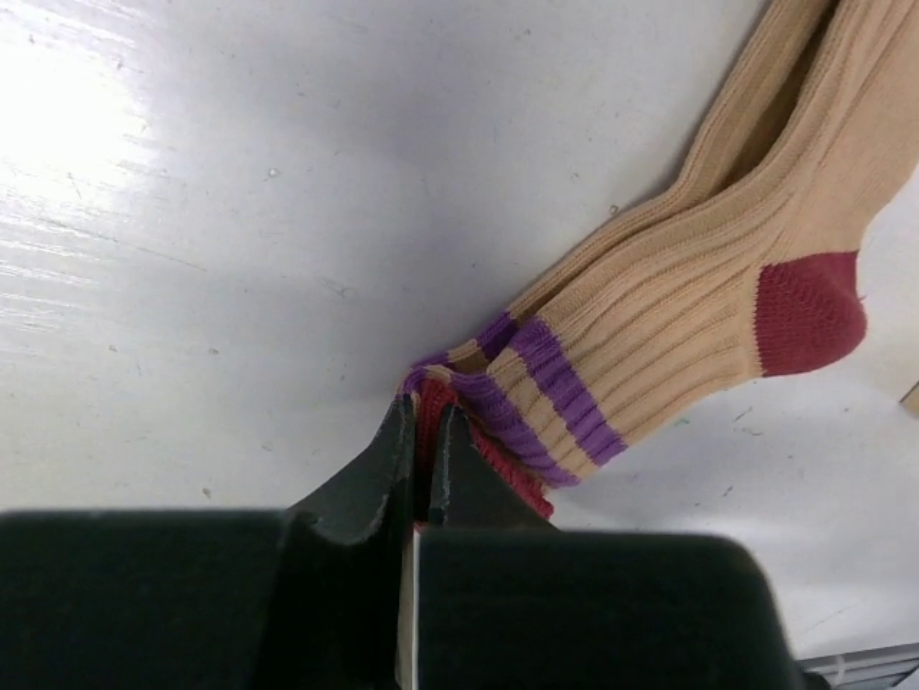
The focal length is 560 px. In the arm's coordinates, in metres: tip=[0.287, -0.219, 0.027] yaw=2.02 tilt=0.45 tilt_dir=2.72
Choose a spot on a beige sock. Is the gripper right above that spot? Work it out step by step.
Beige sock: at (689, 309)
Where the gripper would land: (422, 389)
Error right in the image: about 0.083 m
Error up in the image: about 0.013 m
Image right, in the arm's axes = (cos(yaw), sin(yaw)) = (cos(2.02), sin(2.02)) = (-0.434, 0.901)
Image up, in the arm's axes = (-sin(yaw), cos(yaw)) = (-0.901, -0.434)
Move = error right * image right + error up * image up = 0.083 * (-0.434, 0.901) + 0.013 * (-0.901, -0.434) = (-0.048, 0.069) m
New position = tip + move = (0.287, -0.219) + (-0.048, 0.069) = (0.239, -0.150) m
Distance to move = sqrt((-0.048)^2 + 0.069^2) = 0.084 m
Lined up (within 0.02 m)? 0.084 >= 0.02, so no
